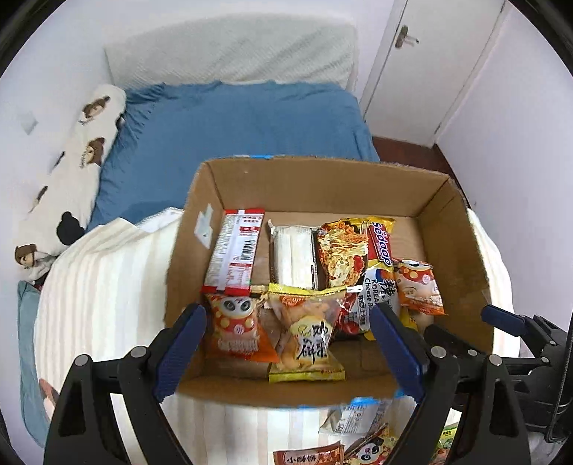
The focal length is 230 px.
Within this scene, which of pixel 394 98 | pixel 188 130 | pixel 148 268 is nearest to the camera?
pixel 148 268

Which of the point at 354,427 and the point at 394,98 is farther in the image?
the point at 394,98

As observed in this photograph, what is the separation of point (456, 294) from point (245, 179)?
308 millimetres

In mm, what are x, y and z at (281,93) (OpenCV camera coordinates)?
(-25, -718, 1027)

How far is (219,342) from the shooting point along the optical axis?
22.1cm

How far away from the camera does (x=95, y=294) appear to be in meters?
0.229

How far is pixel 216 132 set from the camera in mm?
870

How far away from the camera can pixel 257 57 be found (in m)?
0.976

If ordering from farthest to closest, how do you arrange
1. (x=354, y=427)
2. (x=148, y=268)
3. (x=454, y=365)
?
1. (x=148, y=268)
2. (x=354, y=427)
3. (x=454, y=365)

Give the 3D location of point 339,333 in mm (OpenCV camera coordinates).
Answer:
(63, 119, 246)

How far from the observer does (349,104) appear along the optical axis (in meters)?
1.028

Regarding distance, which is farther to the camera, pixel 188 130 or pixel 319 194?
pixel 188 130

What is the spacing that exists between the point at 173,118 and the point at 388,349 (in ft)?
3.817

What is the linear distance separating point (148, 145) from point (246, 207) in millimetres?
807

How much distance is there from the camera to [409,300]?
0.737ft

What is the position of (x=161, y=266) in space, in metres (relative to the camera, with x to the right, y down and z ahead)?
(-0.166, 0.044, 0.269)

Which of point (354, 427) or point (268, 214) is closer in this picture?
point (354, 427)

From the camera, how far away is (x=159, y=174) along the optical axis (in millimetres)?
756

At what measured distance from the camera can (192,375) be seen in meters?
0.195

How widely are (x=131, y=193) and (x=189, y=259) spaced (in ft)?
2.301

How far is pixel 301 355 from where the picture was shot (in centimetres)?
20.6

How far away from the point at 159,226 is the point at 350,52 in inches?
51.59

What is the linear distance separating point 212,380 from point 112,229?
325 millimetres
